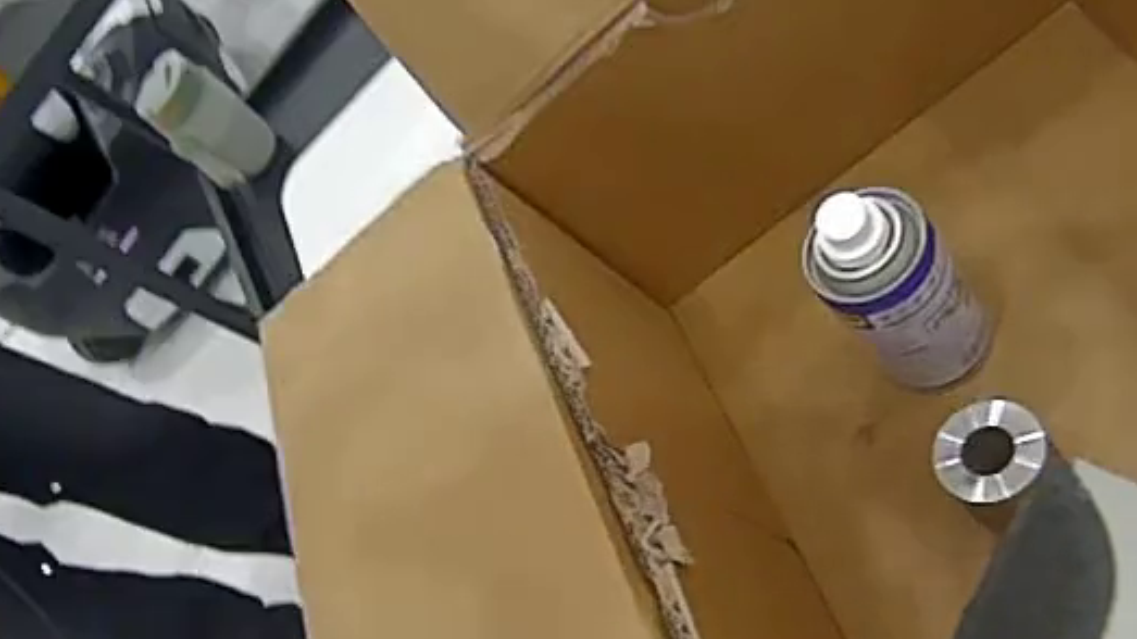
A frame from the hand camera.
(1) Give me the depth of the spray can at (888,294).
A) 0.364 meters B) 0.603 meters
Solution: A) 0.364 meters
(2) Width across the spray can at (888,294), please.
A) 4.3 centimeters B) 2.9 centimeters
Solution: A) 4.3 centimeters
